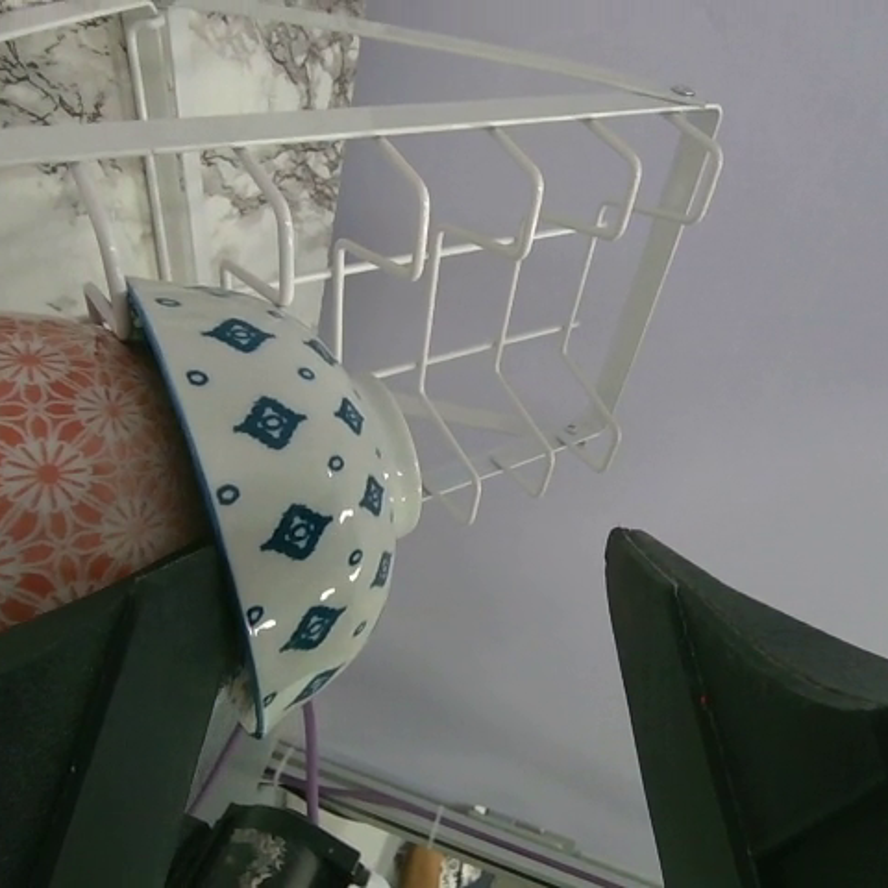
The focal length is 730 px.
> Give me the depth of the rack located at (163,137).
Looks like 16.1 centimetres.
> Give me the depth of the red-patterned bowl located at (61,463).
Looks like 12.6 centimetres.
> Find the left/right offset of the rack located at (163,137) relative to the tips of the gripper.
Best guess: 5.8 centimetres left.
> Should the hand be moved left or right to match up with the red-patterned bowl?
Looks like left.
